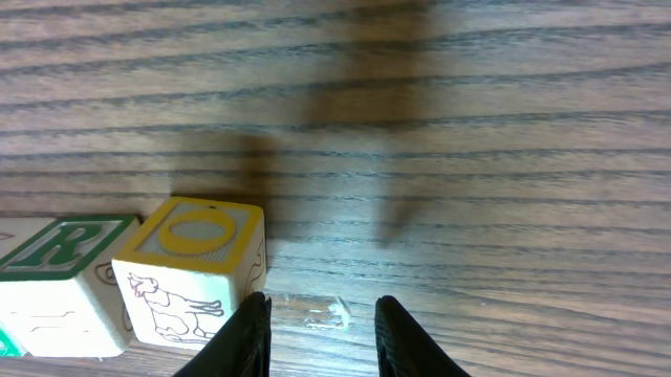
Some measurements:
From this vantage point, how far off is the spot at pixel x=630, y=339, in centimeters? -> 11.8cm.
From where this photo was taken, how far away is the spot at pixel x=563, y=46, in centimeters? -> It's roughly 7.6cm from the lens.
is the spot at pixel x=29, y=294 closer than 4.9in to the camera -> Yes
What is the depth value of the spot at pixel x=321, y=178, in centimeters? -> 9.8cm from the camera.
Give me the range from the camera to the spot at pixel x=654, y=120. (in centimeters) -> The spot at pixel x=654, y=120 sits about 8.2cm away.
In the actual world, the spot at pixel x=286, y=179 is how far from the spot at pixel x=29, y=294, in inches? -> Roughly 2.9in.
